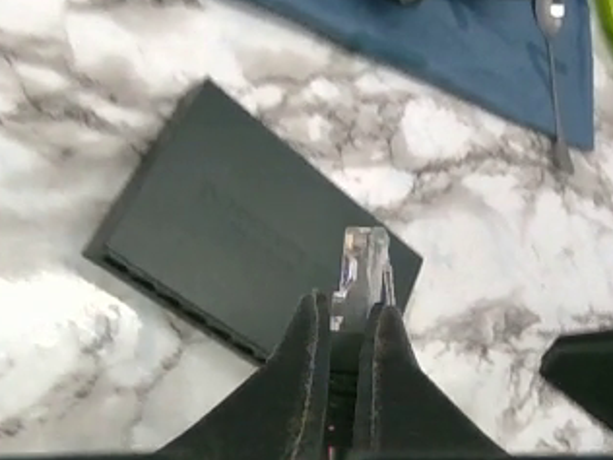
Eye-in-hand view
What's the depth of the spot at pixel [458, 125] in this frame? Round it. Use a full sentence.
The camera sees the spot at pixel [458, 125] at a depth of 51 centimeters.
Estimate the distance that separates the spot at pixel [602, 197] and the spot at pixel [165, 28]. Round it. Use a full sentence.
Measured point to point, the spot at pixel [602, 197] and the spot at pixel [165, 28] are 39 centimeters apart.
Please compute the straight-line distance between the spot at pixel [66, 115] and the spot at pixel [210, 439]. Round it. Use a full sentence.
Measured in 3D, the distance from the spot at pixel [66, 115] to the spot at pixel [210, 439] is 29 centimeters.
In terms of distance to the camera, which is greater: the spot at pixel [210, 439] or the spot at pixel [66, 115]? Use a full sentence.
Comparing how far the spot at pixel [210, 439] and the spot at pixel [66, 115] are from the camera, the farther is the spot at pixel [66, 115].
How far back from the lens is the spot at pixel [379, 181]? Round it. Use a full sentence.
The distance between the lens and the spot at pixel [379, 181] is 46 centimeters.
